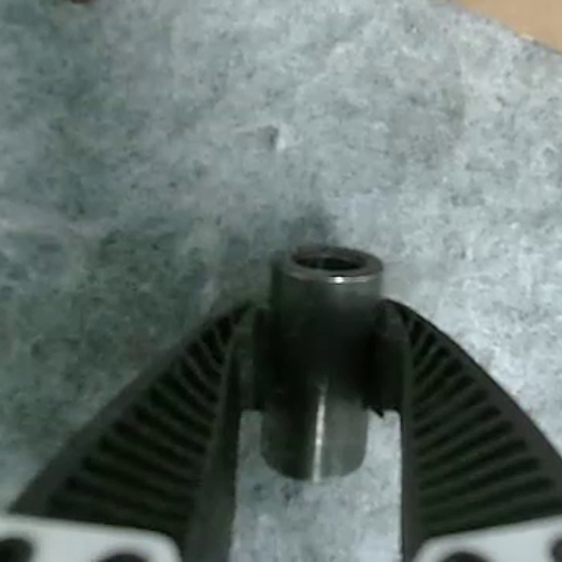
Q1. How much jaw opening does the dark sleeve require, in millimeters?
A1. 19 mm

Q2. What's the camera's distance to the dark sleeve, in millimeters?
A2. 111 mm

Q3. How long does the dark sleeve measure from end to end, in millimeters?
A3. 38 mm

